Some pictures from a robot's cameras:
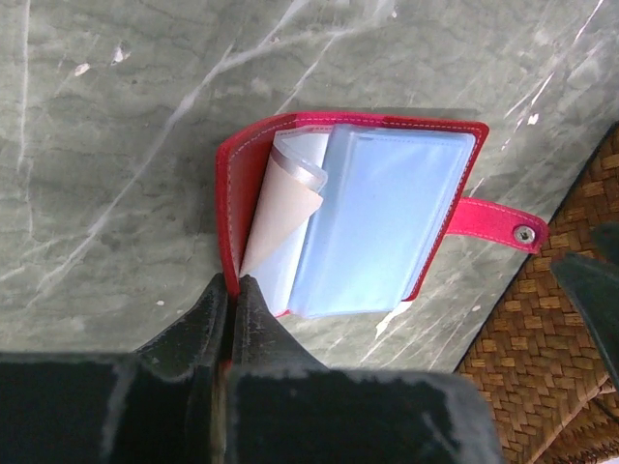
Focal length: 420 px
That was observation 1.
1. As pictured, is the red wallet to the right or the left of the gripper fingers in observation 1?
right
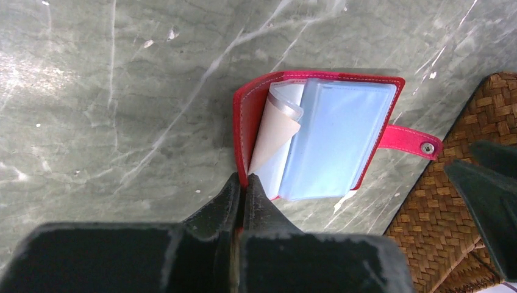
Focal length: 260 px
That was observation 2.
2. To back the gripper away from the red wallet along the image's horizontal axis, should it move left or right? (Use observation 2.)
left
